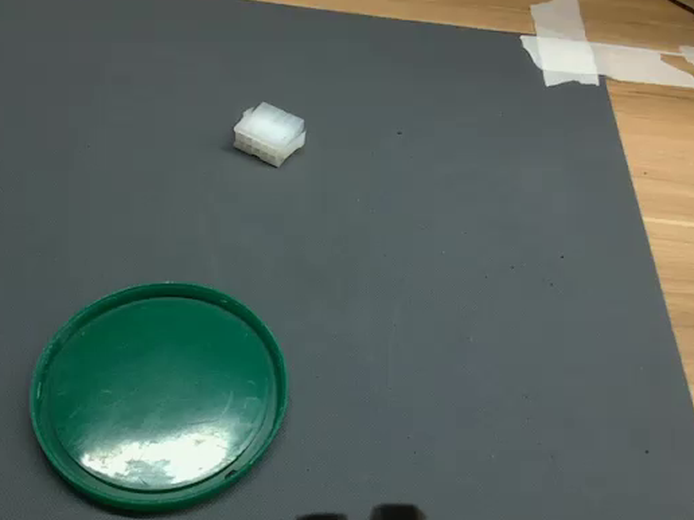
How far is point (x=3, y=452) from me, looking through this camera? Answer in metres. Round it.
0.27 m
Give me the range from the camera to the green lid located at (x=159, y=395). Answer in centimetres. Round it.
28 cm
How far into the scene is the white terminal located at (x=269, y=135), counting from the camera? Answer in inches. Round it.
14 in
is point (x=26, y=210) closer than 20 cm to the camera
No
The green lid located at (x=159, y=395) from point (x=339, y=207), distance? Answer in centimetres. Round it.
12 cm
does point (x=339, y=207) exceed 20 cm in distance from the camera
Yes
